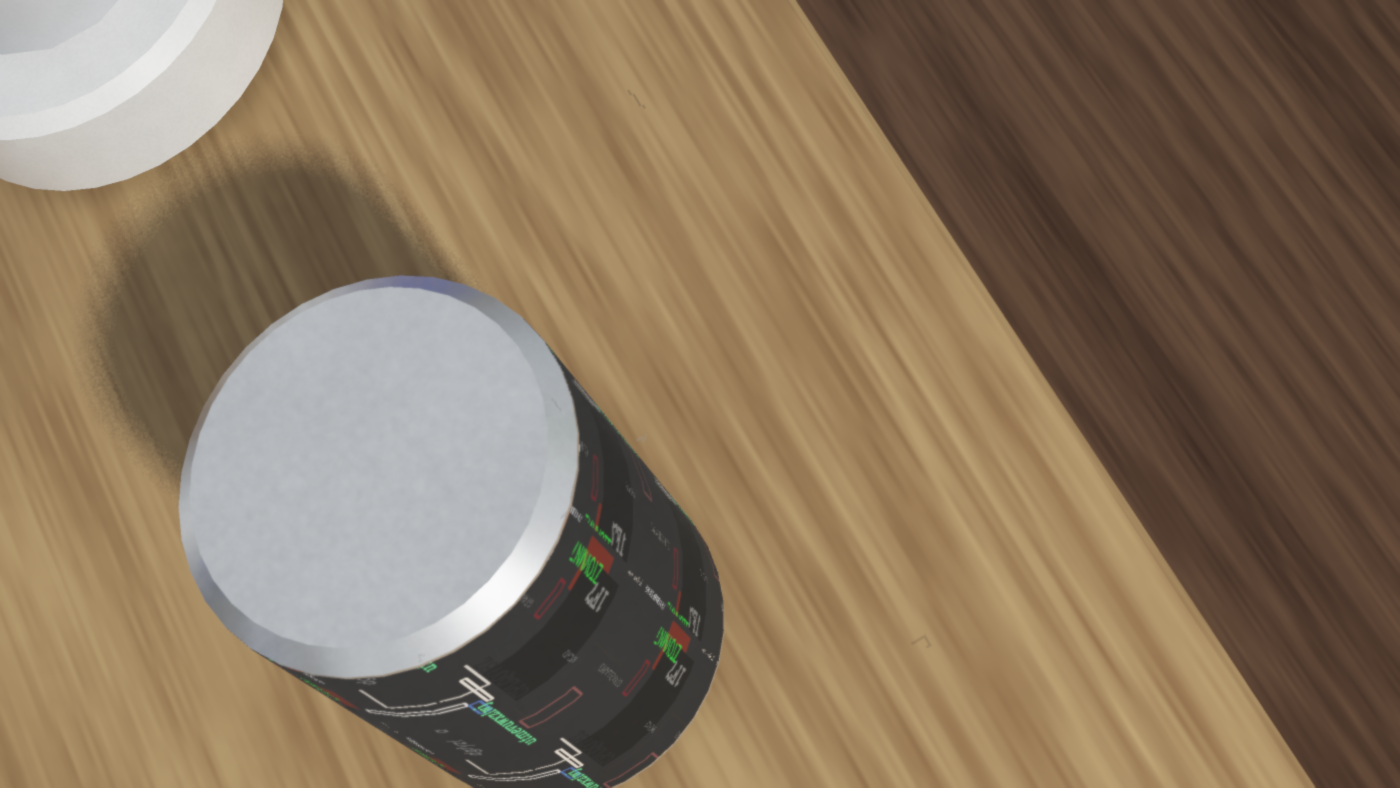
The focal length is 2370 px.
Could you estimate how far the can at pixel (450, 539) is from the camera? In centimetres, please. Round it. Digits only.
40
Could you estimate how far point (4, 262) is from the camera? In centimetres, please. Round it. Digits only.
58
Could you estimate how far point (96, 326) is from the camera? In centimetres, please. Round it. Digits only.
57
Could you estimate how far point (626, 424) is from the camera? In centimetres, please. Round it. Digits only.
52
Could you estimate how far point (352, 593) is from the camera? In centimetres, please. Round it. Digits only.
40
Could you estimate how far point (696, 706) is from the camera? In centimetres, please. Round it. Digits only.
49
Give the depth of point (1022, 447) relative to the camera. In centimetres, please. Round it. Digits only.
50
